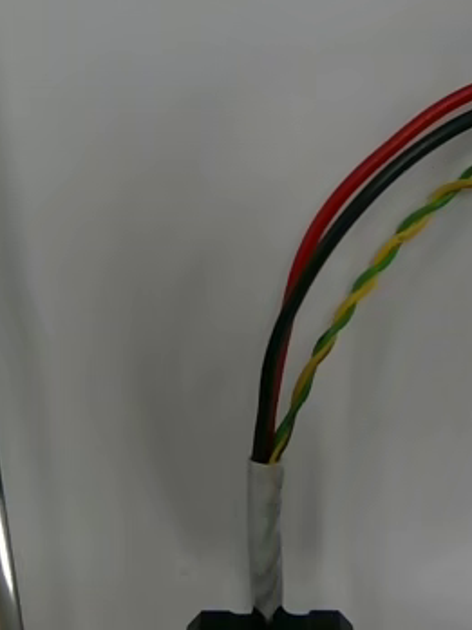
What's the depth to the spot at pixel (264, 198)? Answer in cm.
9.8 cm

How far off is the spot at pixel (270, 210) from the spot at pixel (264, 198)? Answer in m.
0.002 m

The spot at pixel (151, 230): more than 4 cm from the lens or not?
Yes

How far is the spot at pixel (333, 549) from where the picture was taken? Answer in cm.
11.4 cm

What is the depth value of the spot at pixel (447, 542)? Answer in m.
0.111 m

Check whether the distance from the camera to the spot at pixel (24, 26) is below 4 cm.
No

